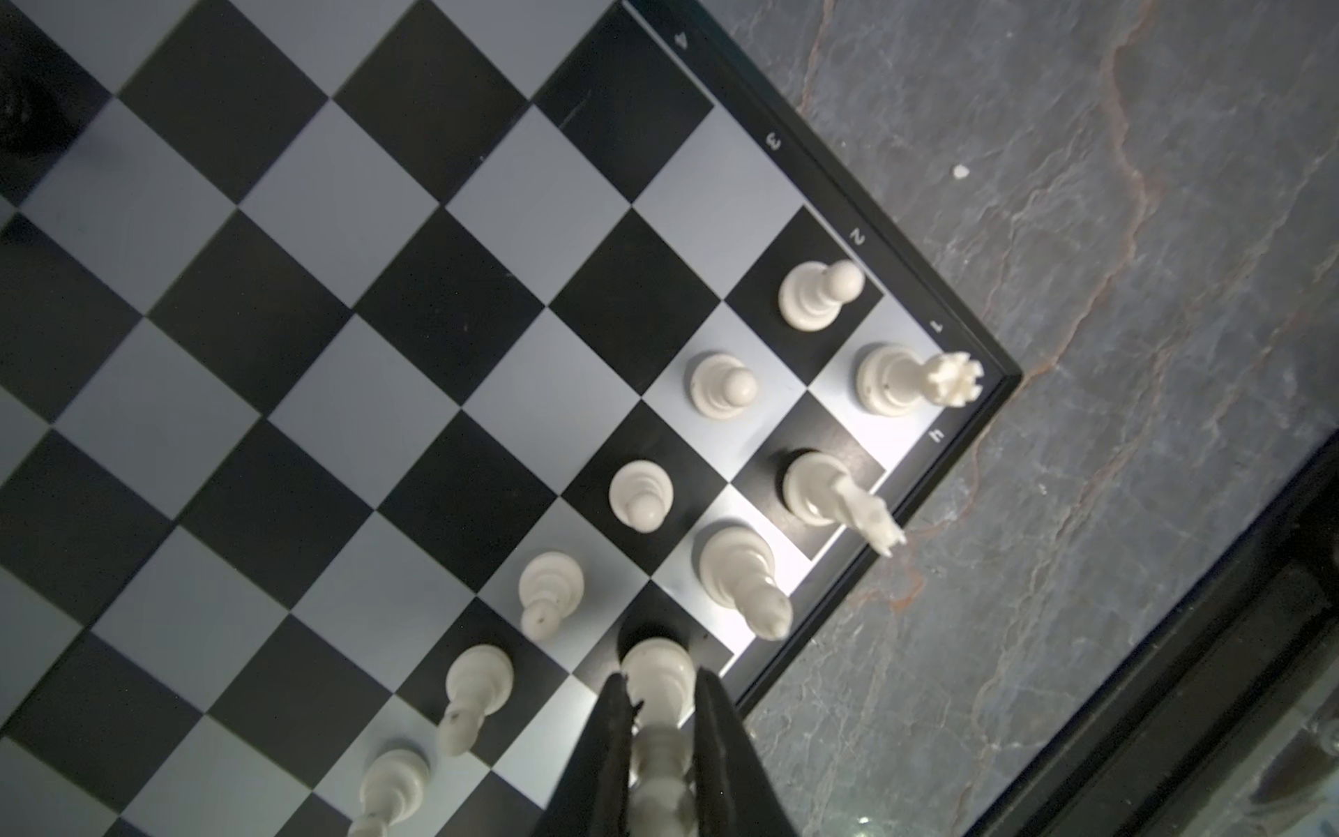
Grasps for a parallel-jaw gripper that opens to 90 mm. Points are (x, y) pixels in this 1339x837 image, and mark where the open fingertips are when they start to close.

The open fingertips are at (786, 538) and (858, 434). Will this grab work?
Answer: Yes

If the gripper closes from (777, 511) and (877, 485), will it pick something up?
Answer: Yes

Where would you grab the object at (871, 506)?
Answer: [[771, 422], [876, 561]]

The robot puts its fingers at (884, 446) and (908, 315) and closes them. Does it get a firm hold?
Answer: Yes

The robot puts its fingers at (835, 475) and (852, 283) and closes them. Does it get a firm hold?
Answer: No

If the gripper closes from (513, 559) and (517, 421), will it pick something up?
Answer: No

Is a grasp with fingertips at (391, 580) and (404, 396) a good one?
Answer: No

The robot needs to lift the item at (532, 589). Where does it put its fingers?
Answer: [[548, 649], [553, 517]]

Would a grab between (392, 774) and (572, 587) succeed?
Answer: No

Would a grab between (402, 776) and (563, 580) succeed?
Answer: No

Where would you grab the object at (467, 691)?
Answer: [[358, 636], [598, 722]]

